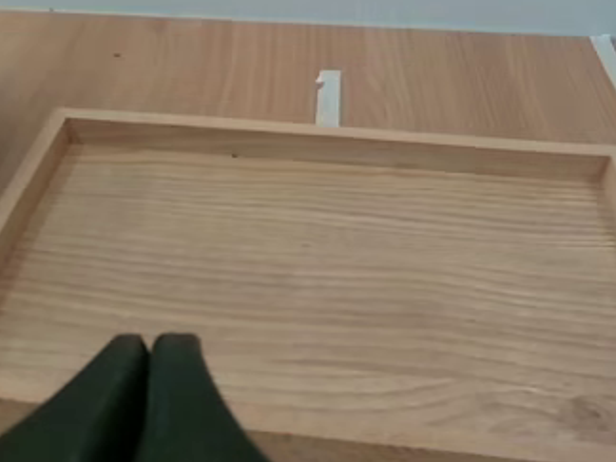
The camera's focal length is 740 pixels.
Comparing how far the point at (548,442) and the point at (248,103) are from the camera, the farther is the point at (248,103).
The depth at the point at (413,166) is 34 centimeters.
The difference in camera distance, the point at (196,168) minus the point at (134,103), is -5 centimeters.
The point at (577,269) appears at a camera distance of 30 centimeters.
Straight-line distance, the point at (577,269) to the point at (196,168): 16 centimeters.
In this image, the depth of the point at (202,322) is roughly 27 centimeters.
